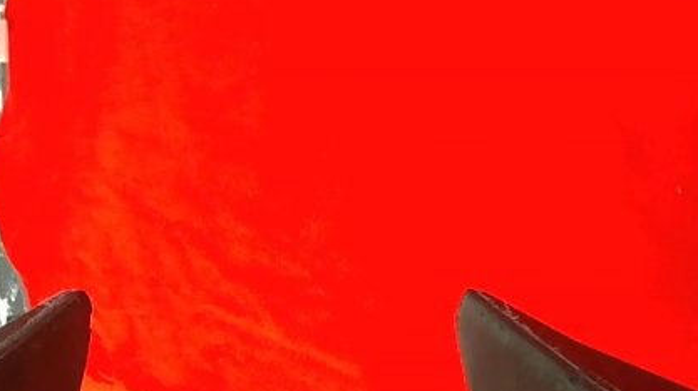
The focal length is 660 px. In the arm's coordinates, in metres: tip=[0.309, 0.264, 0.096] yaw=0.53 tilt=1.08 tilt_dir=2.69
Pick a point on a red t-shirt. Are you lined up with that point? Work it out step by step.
Red t-shirt: at (349, 72)
Where the gripper would land, going straight down: (461, 274)
Error right in the image ≈ -0.041 m
Error up in the image ≈ 0.068 m
Image right, in the arm's axes = (cos(yaw), sin(yaw)) = (cos(0.53), sin(0.53)) = (0.863, 0.506)
Image up, in the arm's axes = (-sin(yaw), cos(yaw)) = (-0.506, 0.863)
Move = error right * image right + error up * image up = -0.041 * (0.863, 0.506) + 0.068 * (-0.506, 0.863) = (-0.070, 0.038) m
Target = tip + move = (0.309, 0.264) + (-0.070, 0.038) = (0.239, 0.302) m
Distance to move = sqrt((-0.070)^2 + 0.038^2) = 0.080 m
Lined up (within 0.02 m)? 0.080 >= 0.02, so no
